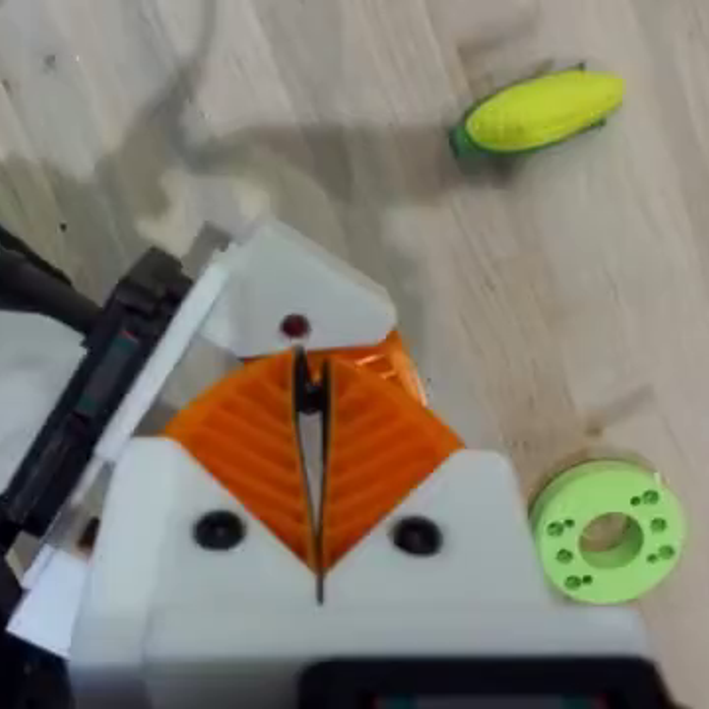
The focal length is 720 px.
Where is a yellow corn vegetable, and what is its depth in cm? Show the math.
Position in the image: (540, 109)
Edge pixels: (449, 142), (623, 84)
Apparent span = sqrt((623 - 449)**2 + (142 - 84)**2) = 183 px
Actual span ~ 9.1 cm
Distance from the camera = focal length * actual span / apparent span = 720 * 9.1 / 183 = 35.8 cm
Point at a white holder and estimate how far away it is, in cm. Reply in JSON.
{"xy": [292, 306], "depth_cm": 22.0}
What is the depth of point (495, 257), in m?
0.407
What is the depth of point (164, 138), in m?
0.388
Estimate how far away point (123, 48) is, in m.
0.376
